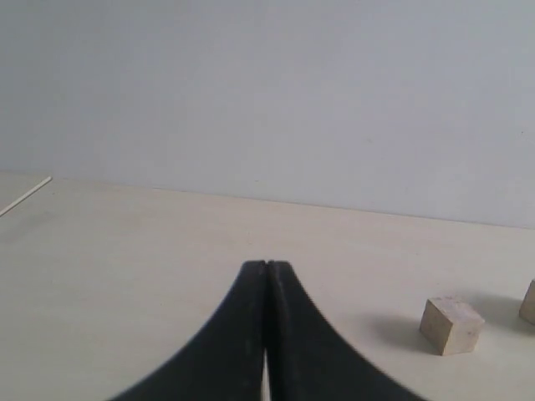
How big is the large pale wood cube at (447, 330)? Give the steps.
Actual span ≈ 5.6 cm
Edge pixels: (439, 353), (459, 300)
Apparent span = √((459 − 439)² + (353 − 300)²) = 57 px
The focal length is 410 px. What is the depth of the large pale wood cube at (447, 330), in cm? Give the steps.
Depth = focal length × actual span / apparent span = 410 × 5.6 / 57 = 40.3 cm
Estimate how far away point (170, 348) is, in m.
0.38
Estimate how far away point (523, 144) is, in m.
0.65
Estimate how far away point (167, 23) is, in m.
0.59
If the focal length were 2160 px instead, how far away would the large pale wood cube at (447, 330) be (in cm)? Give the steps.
Depth = focal length × actual span / apparent span = 2160 × 5.6 / 57 = 212.2 cm
